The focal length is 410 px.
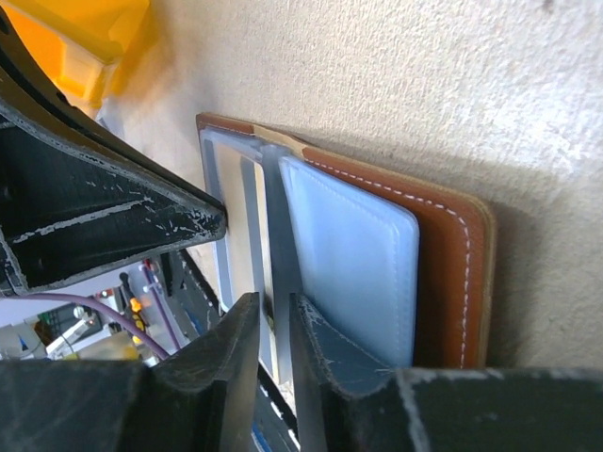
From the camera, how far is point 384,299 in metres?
0.096

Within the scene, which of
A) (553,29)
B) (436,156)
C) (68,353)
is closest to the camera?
(553,29)

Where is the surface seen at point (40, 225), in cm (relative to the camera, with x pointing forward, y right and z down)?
(14.5, -9.7, 0.0)

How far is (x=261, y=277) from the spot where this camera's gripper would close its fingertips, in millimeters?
14

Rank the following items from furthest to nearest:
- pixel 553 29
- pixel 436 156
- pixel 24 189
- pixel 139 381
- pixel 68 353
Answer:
pixel 68 353, pixel 24 189, pixel 436 156, pixel 553 29, pixel 139 381

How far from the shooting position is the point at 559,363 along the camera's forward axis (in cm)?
7.7

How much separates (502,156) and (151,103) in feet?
0.826

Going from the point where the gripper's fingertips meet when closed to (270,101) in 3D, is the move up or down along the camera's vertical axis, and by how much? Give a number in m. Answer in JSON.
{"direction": "up", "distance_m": 0.070}

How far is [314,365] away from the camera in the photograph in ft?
0.258

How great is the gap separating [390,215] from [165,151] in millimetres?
229

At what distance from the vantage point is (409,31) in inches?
3.24

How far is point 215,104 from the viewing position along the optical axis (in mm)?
178

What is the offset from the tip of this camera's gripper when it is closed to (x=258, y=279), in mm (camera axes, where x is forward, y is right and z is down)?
(14, -7, -7)

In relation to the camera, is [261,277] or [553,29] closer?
[553,29]

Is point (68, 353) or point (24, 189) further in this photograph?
point (68, 353)

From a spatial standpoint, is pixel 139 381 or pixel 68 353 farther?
pixel 68 353

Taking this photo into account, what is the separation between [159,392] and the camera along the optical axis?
0.035m

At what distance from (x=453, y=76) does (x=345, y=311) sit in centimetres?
6.5

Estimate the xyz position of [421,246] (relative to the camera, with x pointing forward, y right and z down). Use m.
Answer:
(0.088, 0.025, 0.004)

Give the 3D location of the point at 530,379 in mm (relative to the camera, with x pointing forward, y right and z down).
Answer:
(34, 18, 12)

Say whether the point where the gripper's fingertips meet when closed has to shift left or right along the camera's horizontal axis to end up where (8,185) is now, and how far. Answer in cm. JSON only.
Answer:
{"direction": "left", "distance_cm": 9.4}

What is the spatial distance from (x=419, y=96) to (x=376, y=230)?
0.029m

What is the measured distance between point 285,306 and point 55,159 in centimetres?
10.0

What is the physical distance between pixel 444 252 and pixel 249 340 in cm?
4.7

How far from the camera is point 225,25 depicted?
0.481ft

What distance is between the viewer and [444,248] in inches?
3.25

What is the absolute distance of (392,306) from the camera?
0.094m
